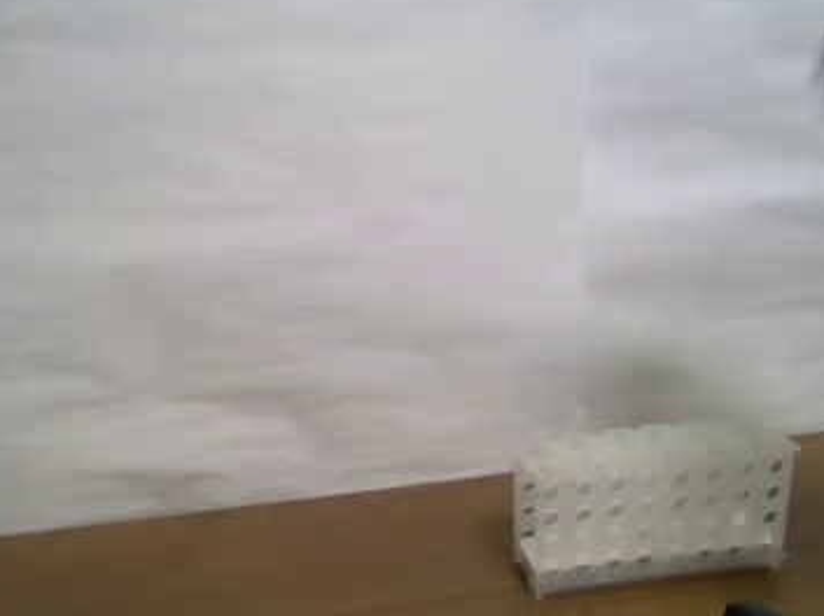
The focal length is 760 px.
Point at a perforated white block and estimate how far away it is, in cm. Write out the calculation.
Location: (650, 502)
Edge pixels: (515, 518), (789, 491)
Span in the image = sqrt((789 - 515)^2 + (518 - 491)^2) = 275 px
Actual span ≈ 19.0 cm
Depth = focal length * actual span / span in the image = 760 * 19.0 / 275 = 52.5 cm
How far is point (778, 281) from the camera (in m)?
0.668
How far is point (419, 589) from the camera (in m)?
0.540
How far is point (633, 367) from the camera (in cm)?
67.5
